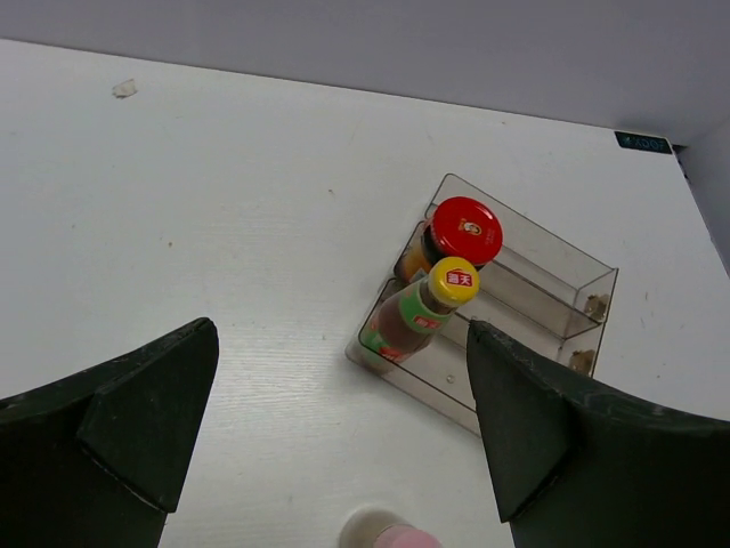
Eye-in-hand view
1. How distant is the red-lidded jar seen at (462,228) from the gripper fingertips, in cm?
26.1
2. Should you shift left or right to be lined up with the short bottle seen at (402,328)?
right
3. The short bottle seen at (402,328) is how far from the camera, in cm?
35.4
